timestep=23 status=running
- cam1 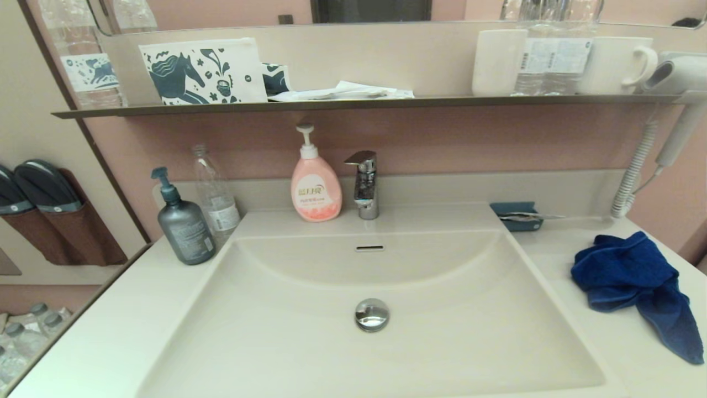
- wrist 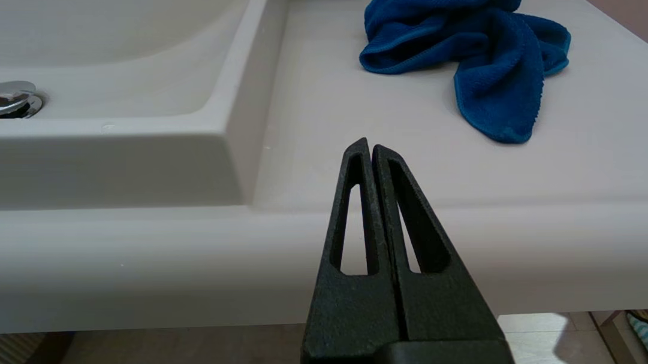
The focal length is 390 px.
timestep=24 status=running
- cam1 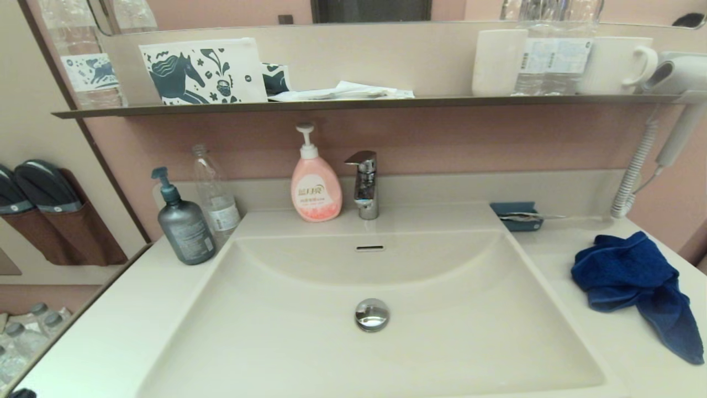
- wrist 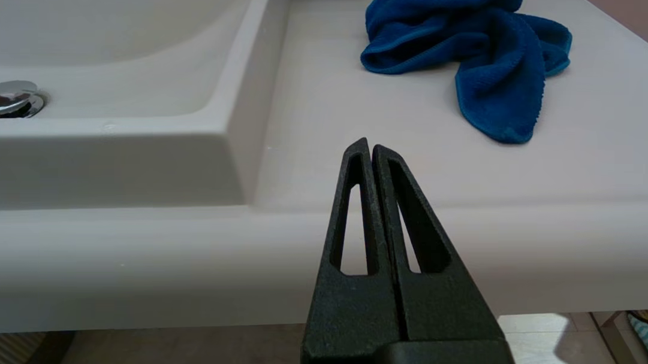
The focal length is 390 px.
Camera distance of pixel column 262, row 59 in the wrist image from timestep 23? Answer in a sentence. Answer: I'd say 0.305 m.
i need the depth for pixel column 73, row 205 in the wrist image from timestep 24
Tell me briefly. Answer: About 0.233 m.
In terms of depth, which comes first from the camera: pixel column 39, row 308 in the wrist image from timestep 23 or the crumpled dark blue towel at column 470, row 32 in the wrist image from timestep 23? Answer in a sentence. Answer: The closer one is pixel column 39, row 308 in the wrist image from timestep 23.
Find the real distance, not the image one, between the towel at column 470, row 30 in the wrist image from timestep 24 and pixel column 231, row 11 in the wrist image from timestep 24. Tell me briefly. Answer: Straight line: 0.274 m.
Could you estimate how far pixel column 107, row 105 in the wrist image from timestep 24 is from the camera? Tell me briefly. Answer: 0.421 m, roughly.
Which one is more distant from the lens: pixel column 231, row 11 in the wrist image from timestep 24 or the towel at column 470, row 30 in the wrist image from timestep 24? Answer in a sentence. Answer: I think pixel column 231, row 11 in the wrist image from timestep 24.
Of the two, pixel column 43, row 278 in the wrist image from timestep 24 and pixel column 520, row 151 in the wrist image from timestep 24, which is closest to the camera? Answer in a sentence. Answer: Pixel column 43, row 278 in the wrist image from timestep 24 is nearer the lens.
